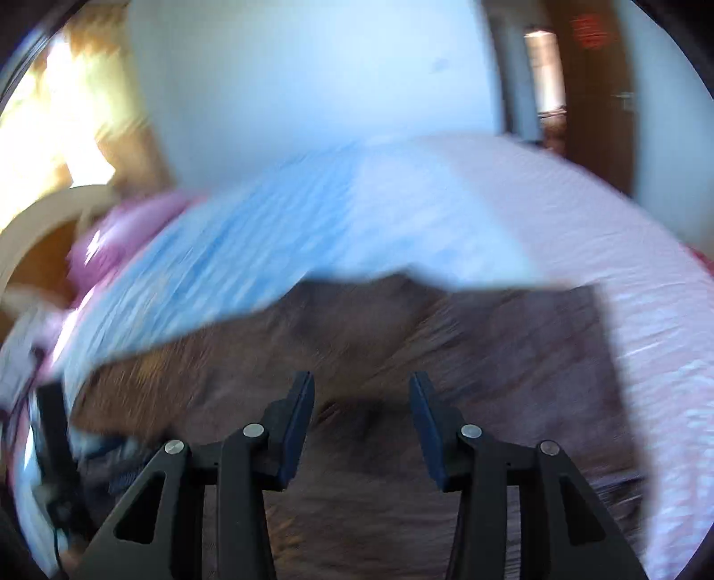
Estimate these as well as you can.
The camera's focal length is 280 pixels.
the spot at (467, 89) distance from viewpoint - 141 centimetres
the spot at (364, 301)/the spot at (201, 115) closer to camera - The spot at (364, 301)
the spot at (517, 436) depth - 13 centimetres
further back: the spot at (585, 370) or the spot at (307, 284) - The spot at (307, 284)
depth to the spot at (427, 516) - 11 centimetres
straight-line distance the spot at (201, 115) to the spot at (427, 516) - 246 centimetres
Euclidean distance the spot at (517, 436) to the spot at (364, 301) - 17 centimetres
